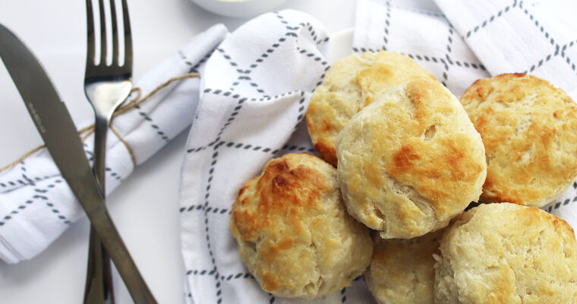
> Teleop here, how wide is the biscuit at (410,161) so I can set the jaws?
about 6.6 cm
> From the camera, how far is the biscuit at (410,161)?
about 27.5 cm
